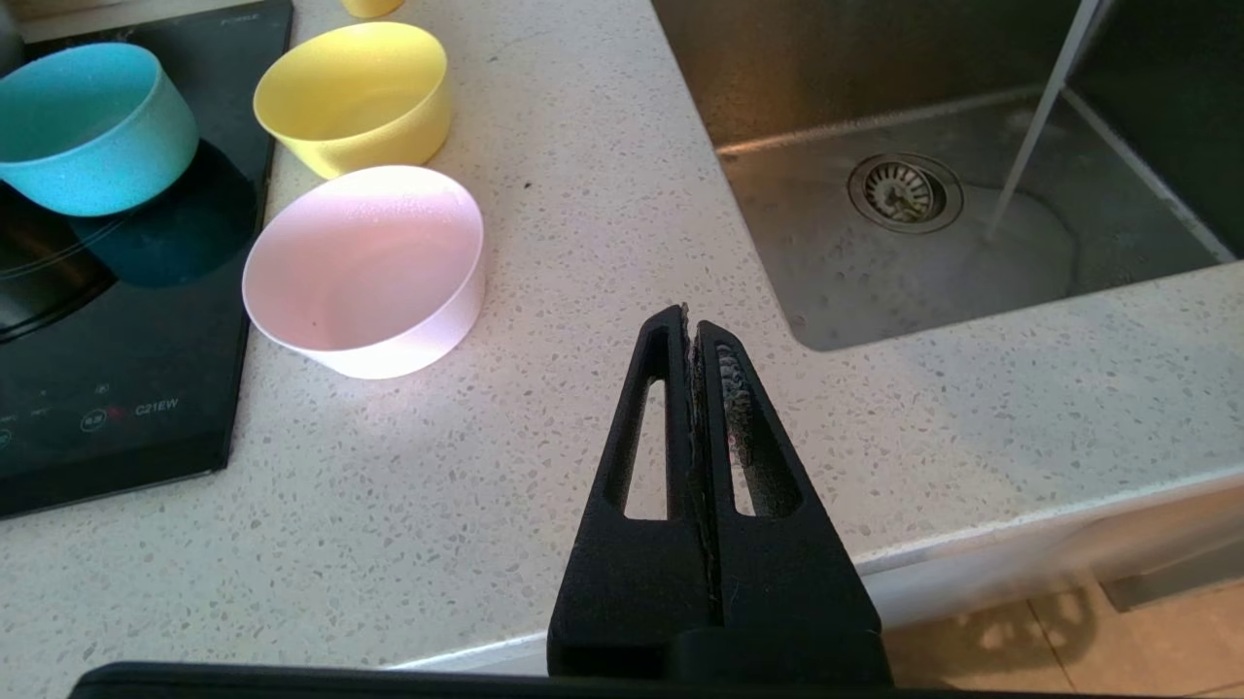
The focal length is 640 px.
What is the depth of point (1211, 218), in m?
0.592
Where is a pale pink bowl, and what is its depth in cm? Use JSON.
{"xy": [364, 265], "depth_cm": 37.7}
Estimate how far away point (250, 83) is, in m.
0.475
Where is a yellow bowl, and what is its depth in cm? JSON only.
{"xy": [352, 95], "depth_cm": 45.0}
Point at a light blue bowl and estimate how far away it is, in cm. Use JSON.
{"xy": [131, 161], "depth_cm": 37.6}
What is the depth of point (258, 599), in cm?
27.7
